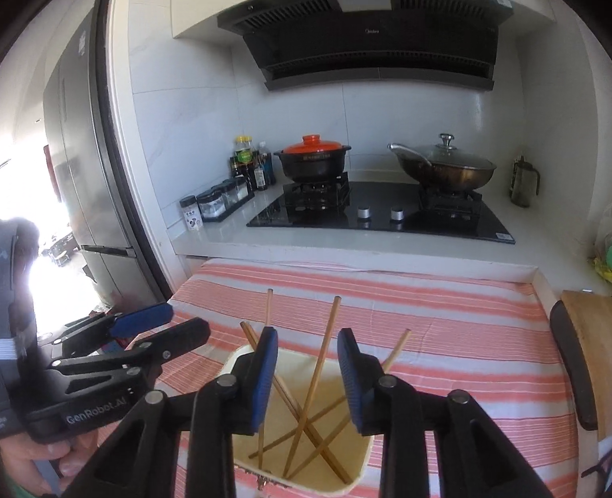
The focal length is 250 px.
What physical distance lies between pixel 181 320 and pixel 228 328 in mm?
124

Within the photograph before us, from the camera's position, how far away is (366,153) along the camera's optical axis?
0.94m

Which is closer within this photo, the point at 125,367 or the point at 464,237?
the point at 125,367

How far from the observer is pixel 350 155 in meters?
0.97

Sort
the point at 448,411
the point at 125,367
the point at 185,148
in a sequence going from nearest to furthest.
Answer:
1. the point at 448,411
2. the point at 125,367
3. the point at 185,148

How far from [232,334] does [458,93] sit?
109.4 cm

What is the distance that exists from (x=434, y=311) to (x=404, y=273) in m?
0.12

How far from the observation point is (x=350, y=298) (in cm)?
46.8

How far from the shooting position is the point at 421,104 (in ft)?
2.50

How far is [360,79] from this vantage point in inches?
31.00

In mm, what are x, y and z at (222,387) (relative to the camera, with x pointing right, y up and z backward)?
(-28, -46, -70)

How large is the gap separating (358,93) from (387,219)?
581 millimetres

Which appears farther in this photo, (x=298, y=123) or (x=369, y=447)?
(x=298, y=123)

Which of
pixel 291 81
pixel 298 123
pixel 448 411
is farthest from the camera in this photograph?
pixel 298 123

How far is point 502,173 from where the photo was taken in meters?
0.75

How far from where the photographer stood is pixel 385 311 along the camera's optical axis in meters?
0.42

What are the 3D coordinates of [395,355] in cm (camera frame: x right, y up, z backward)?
(8.0, -9.3, -19.3)

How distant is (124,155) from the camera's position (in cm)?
51.0

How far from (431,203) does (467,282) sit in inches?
10.81

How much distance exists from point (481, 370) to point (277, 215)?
64.7 cm

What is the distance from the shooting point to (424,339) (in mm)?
354

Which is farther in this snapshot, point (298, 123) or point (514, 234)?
point (298, 123)

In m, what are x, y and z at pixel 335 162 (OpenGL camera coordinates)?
(0.091, 0.267, -0.719)
